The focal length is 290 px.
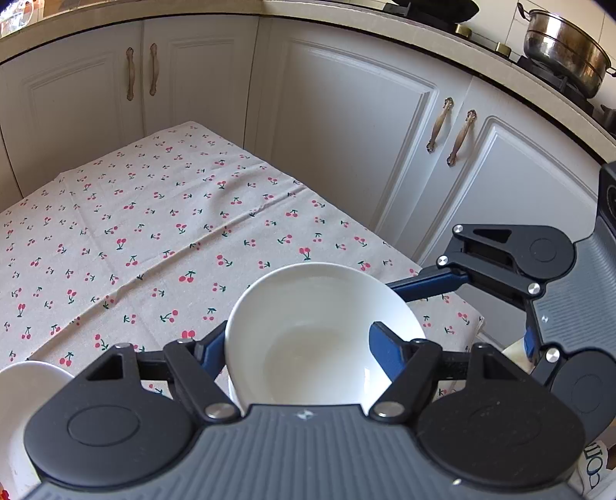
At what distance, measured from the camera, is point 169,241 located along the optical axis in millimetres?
292

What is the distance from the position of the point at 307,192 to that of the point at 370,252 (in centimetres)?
12.7

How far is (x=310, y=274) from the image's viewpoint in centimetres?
16.2

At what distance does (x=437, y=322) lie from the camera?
0.914 feet

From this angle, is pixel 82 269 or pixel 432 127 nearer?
pixel 82 269

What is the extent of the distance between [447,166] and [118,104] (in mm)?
804

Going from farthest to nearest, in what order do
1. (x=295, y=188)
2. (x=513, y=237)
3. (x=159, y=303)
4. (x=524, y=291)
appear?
(x=295, y=188) > (x=159, y=303) > (x=513, y=237) > (x=524, y=291)

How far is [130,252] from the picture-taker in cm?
27.1

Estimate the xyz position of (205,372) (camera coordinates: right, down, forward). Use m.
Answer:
(-0.031, 0.035, 0.080)

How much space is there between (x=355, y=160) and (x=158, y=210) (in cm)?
56.9

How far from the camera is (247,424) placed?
5.2cm

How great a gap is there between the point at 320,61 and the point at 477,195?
1.708ft

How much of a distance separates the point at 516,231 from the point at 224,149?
42.6 cm

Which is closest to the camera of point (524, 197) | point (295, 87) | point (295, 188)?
point (295, 188)

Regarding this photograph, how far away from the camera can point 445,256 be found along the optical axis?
16.3 centimetres

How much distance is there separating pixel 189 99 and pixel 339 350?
0.80 meters

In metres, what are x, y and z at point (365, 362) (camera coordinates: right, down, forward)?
(0.038, 0.066, 0.171)

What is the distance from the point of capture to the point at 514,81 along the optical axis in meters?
0.34

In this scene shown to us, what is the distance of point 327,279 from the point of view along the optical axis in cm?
16.9

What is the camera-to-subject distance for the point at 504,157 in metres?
0.47

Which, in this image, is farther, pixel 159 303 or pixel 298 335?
pixel 159 303

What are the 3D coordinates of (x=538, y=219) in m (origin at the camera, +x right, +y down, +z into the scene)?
(0.508, -0.086, 0.466)
